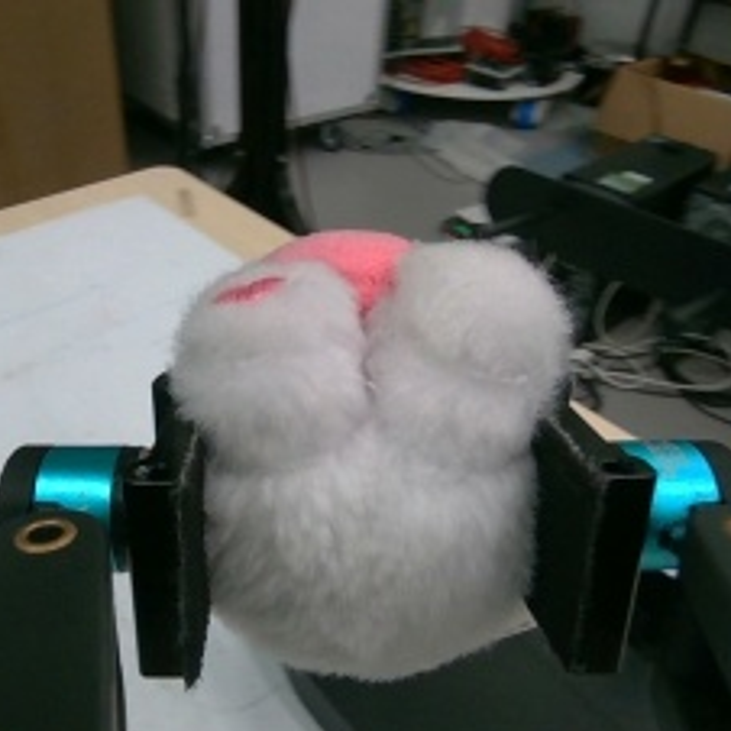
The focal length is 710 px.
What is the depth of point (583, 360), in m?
1.528
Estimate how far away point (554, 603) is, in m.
0.085
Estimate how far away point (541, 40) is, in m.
2.864
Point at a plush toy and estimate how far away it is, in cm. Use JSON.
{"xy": [370, 470], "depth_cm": 8.4}
